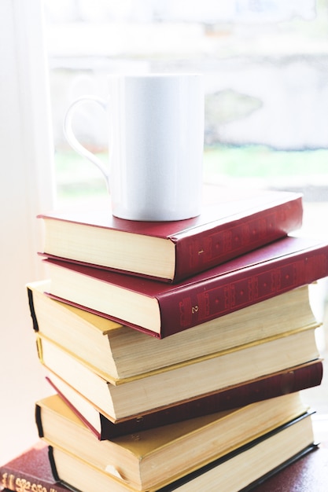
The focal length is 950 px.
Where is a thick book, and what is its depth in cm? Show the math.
Location: (171, 349)
Edge pixels: (35, 330), (318, 323)
Size in the image = sqrt((318 - 35)^2 + (330 - 323)^2) = 283 px
Real size ≈ 20.8 cm
Depth = focal length * real size / size in the image = 950 * 20.8 / 283 = 69.8 cm
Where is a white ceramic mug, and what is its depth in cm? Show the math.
Location: (152, 145)
Edge pixels: (147, 74), (156, 220)
Size in the image = sqrt((156 - 147)^2 + (220 - 74)^2) = 146 px
Real size ≈ 10.5 cm
Depth = focal length * real size / size in the image = 950 * 10.5 / 146 = 68.3 cm
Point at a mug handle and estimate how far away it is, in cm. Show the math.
Location: (74, 138)
Edge pixels: (75, 100), (108, 190)
Size in the image = sqrt((108 - 75)^2 + (190 - 100)^2) = 96 px
Real size ≈ 7.2 cm
Depth = focal length * real size / size in the image = 950 * 7.2 / 96 = 71.2 cm
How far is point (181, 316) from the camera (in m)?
0.644
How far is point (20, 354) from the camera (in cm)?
82.4
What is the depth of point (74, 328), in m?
0.702
